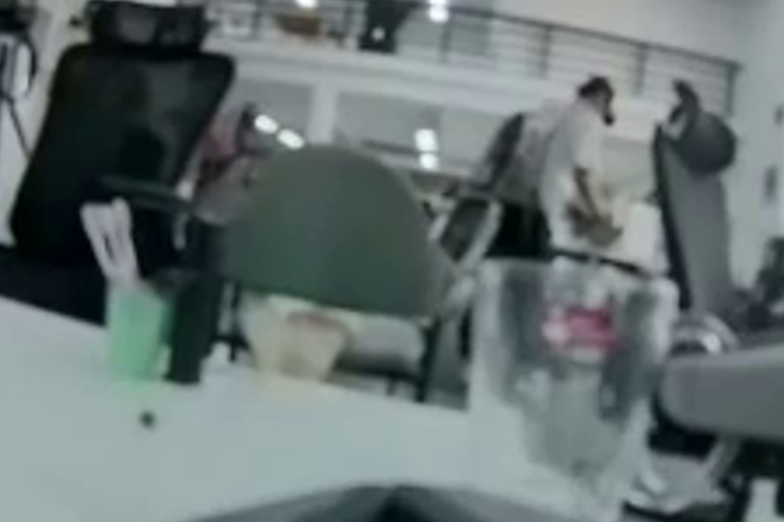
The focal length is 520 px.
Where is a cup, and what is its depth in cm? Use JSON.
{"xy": [568, 338], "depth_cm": 17.1}
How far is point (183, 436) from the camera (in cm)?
40.9
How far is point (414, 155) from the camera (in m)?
6.42
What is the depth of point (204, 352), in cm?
52.6
